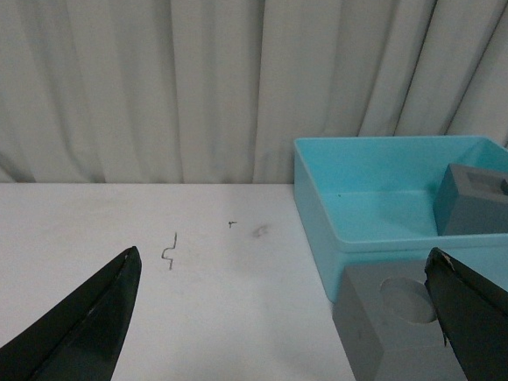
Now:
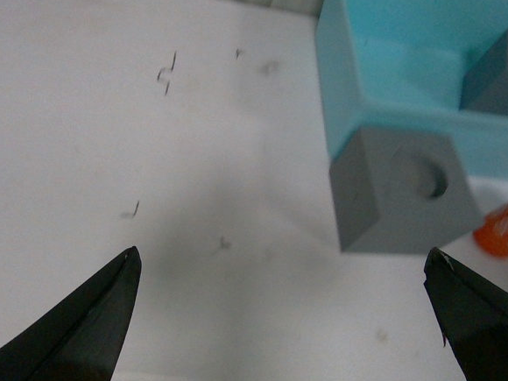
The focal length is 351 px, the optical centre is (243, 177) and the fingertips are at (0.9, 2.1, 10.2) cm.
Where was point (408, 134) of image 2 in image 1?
[391, 265]
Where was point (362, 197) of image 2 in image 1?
[365, 335]
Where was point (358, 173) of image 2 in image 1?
[355, 312]
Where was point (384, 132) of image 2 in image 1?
[368, 268]
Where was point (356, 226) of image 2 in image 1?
[368, 366]
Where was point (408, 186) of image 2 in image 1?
[404, 314]
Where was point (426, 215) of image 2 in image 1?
[429, 342]
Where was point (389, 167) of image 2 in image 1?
[381, 300]
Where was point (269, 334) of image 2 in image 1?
out of view
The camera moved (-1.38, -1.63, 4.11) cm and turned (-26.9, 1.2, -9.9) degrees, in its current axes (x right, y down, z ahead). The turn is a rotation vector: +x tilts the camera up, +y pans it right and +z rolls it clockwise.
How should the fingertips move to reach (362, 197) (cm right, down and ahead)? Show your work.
In image 1: (365, 335)
Lens distortion: small
Without the rotation = (365, 335) rotated by (26.9, -1.2, 9.9) degrees = (333, 177)
Shift in x = 333 - 362 = -29 px
Pixels from centre = 333 - 243 = 90 px
Depth = (focal length × move right - pixels from centre × move ahead) / shift = (351 × (-1.38) - 90 × 4.11) / (-29) = (-484.38 - 369.9) / (-29) = -854.28 / (-29) = 29.5 cm
Right of the camera = (x - centre x) × depth / focal length = (362 - 243) × 29.5 / 351 = 10.0 cm
Down from the camera = (y - centre y) × depth / focal length = (197 - 177) × 29.5 / 351 = 1.7 cm
Offset = (right, down, depth) - fingertips = (10.0, 1.7, 29.5) - (0.9, 2.1, 10.2) = (9.1, -0.4, 19.3) cm
Between the fingers? no
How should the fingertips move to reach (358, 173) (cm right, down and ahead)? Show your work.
In image 1: (355, 312)
Lens distortion: small
Without the rotation = (355, 312) rotated by (26.9, -1.2, 9.9) degrees = (330, 157)
Shift in x = 330 - 358 = -28 px
Pixels from centre = 330 - 243 = 87 px
Depth = (focal length × move right - pixels from centre × move ahead) / shift = (351 × (-1.38) - 87 × 4.11) / (-28) = (-484.38 - 357.57) / (-28) = -841.95 / (-28) = 30.1 cm
Right of the camera = (x - centre x) × depth / focal length = (358 - 243) × 30.1 / 351 = 9.9 cm
Down from the camera = (y - centre y) × depth / focal length = (173 - 177) × 30.1 / 351 = -0.3 cm
Offset = (right, down, depth) - fingertips = (9.9, -0.3, 30.1) - (0.9, 2.1, 10.2) = (9.0, -2.4, 19.9) cm
Between the fingers? no
